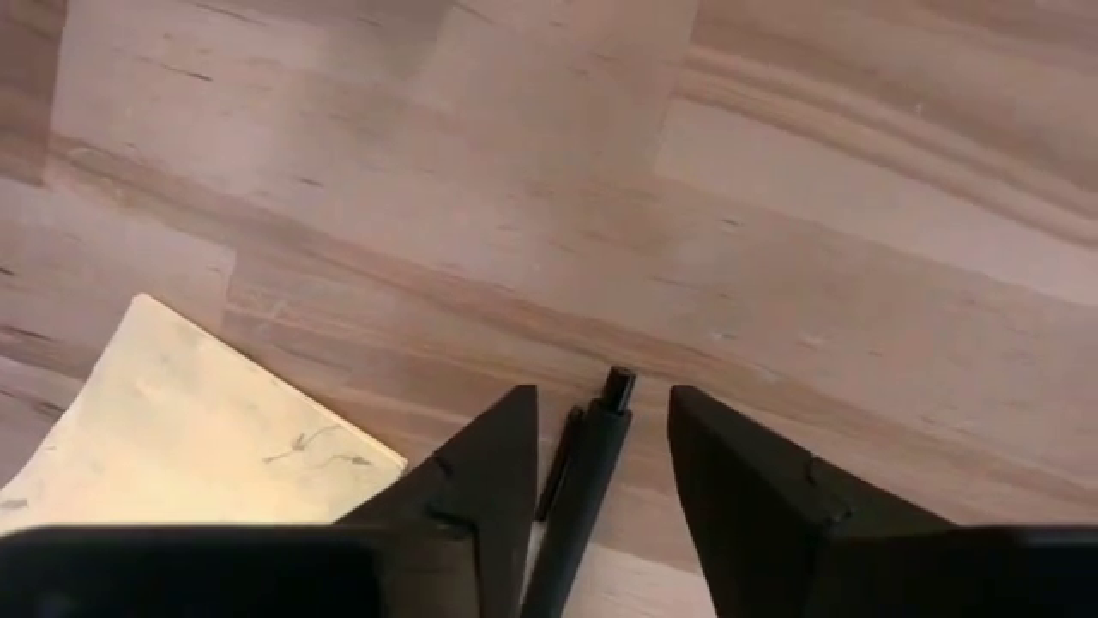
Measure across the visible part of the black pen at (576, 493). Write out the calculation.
True size: about 1.1 cm
Endpoints: (556, 488), (602, 501)
Size in the image = sqrt((602 - 556)^2 + (501 - 488)^2) = 48 px
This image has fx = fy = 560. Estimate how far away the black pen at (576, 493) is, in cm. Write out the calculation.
Distance from the camera = focal length * true size / size in the image = 560 * 1.1 / 48 = 12.8 cm
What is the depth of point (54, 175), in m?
0.132
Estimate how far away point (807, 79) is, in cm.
11.7
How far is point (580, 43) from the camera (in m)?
0.121
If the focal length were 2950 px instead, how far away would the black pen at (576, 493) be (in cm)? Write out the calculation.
Distance from the camera = focal length * true size / size in the image = 2950 * 1.1 / 48 = 67.6 cm
